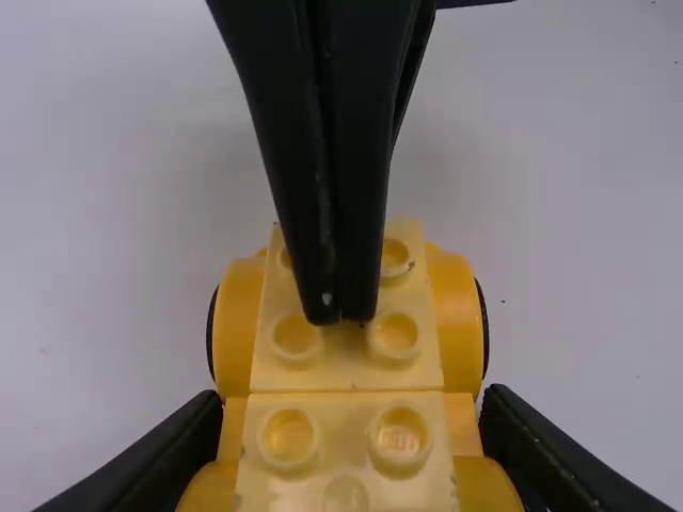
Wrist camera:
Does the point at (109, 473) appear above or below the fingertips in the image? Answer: below
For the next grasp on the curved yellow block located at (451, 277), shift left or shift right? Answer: right
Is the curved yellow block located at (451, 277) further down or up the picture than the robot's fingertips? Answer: up
